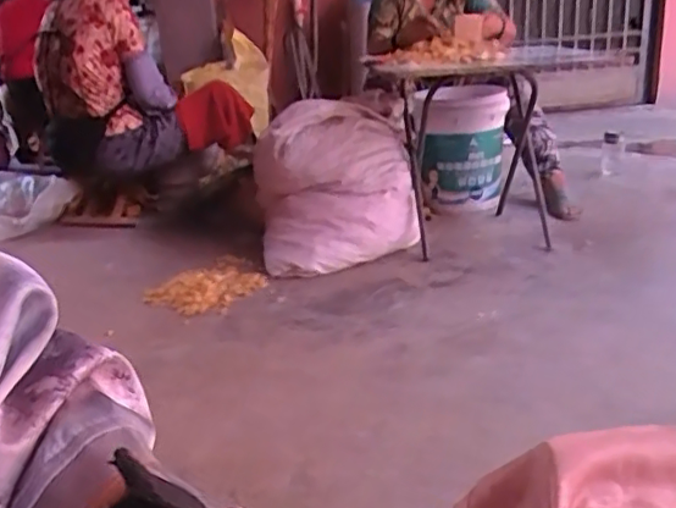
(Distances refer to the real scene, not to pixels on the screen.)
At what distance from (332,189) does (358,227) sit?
0.116m

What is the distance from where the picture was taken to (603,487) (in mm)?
425

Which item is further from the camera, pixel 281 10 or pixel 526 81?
pixel 281 10

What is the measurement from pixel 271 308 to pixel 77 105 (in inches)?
37.55

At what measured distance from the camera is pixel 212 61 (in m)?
2.450

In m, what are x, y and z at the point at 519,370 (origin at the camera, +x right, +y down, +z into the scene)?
(0.330, 0.213, 1.269)

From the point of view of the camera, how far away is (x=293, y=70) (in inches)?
100.04

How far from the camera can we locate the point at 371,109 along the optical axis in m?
1.853

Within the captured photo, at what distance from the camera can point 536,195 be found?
7.436ft

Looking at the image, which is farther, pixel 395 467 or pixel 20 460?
pixel 395 467

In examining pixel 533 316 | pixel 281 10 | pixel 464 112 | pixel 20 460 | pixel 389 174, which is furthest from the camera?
pixel 281 10

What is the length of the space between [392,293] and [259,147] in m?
0.547

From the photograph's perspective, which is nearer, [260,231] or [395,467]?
[395,467]

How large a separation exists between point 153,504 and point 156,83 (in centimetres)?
197.7

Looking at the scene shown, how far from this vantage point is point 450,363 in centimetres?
133.8

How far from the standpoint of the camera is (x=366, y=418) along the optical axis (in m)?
1.171

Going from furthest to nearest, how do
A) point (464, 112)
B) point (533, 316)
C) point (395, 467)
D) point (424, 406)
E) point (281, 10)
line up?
1. point (281, 10)
2. point (464, 112)
3. point (533, 316)
4. point (424, 406)
5. point (395, 467)

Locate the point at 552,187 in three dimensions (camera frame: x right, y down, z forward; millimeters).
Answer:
(676, -209, 2233)

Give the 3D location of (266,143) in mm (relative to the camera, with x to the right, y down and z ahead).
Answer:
(-184, -283, 1796)

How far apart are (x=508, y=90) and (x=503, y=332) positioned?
0.879 m

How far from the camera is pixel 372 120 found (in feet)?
6.162

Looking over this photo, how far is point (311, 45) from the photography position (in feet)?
8.134

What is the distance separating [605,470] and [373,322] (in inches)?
41.47
